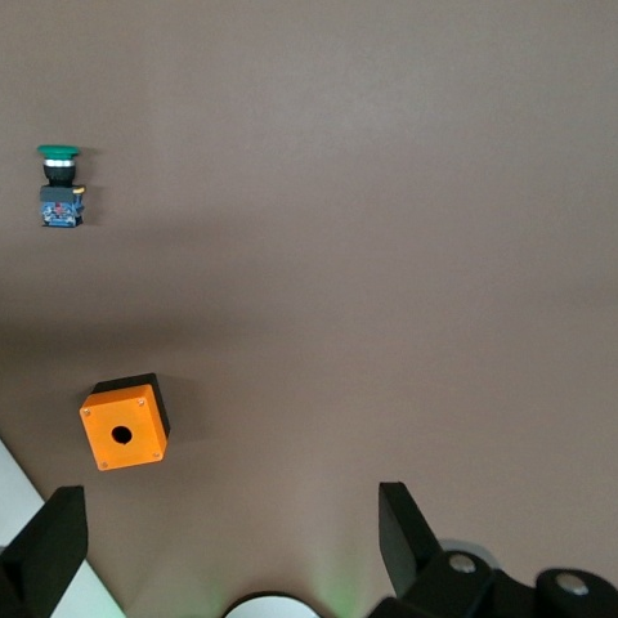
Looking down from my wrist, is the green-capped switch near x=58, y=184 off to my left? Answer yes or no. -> yes
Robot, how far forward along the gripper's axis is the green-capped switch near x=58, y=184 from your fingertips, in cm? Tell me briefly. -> 34.9 centimeters forward.
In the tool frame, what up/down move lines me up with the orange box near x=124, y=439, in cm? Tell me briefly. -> Go 12.2 centimeters down.
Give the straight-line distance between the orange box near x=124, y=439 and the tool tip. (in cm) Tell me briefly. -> It's 40.8 centimeters.
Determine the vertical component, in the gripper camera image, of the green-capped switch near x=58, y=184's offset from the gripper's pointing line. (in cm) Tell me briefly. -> About 14.6 centimeters up.
